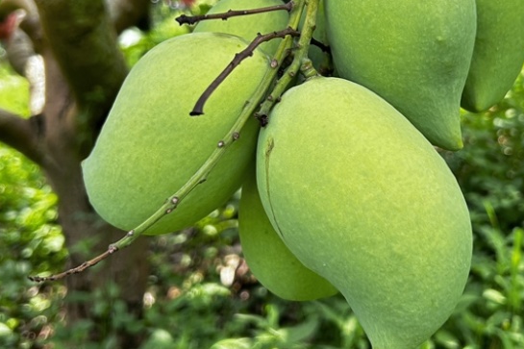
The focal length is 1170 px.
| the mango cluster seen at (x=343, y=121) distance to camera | 46 cm |
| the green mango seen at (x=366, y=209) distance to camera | 46 cm |
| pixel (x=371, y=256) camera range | 46 cm |
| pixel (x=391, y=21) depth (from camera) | 49 cm |
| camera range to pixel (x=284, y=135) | 47 cm |
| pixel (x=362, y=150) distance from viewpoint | 46 cm |
